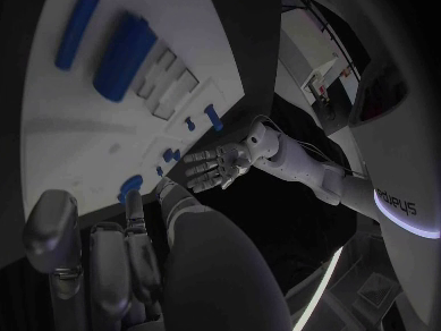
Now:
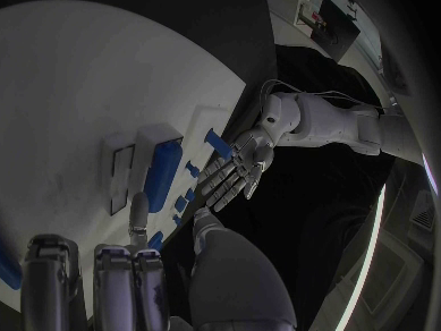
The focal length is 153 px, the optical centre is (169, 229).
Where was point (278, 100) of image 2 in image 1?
[263, 127]
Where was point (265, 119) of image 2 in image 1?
[250, 138]
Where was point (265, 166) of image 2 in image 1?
[241, 171]
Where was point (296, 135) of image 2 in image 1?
[271, 162]
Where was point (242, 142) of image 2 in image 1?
[227, 148]
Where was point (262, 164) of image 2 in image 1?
[239, 169]
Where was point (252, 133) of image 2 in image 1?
[236, 145]
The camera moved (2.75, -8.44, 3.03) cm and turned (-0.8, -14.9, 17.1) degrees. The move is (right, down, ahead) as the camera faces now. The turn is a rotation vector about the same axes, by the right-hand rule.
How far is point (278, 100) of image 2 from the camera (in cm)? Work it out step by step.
Match in image 1: (263, 127)
Lens distortion: too large to triangulate
Depth by eye ≈ 24.7 cm
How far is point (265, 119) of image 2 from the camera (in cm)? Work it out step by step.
Match in image 1: (250, 138)
Lens distortion: too large to triangulate
Depth by eye ≈ 27.0 cm
